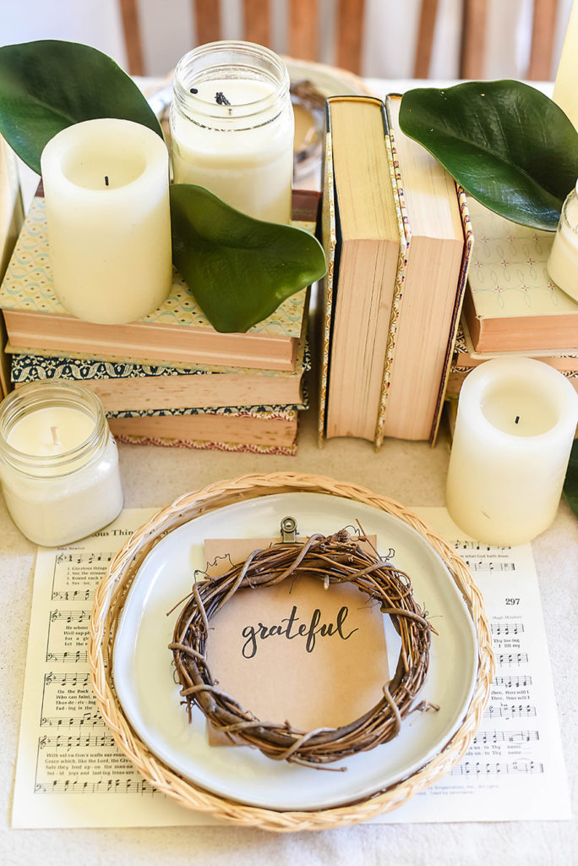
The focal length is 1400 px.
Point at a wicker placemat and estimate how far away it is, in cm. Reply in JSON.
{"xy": [199, 795], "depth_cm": 81.8}
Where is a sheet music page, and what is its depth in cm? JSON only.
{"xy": [124, 798], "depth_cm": 84.5}
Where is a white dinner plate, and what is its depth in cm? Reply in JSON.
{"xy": [248, 763], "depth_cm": 84.0}
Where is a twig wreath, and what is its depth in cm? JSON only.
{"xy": [329, 571], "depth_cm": 89.1}
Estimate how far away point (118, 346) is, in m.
0.94
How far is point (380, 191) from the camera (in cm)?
91.2
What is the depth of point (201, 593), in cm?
87.7
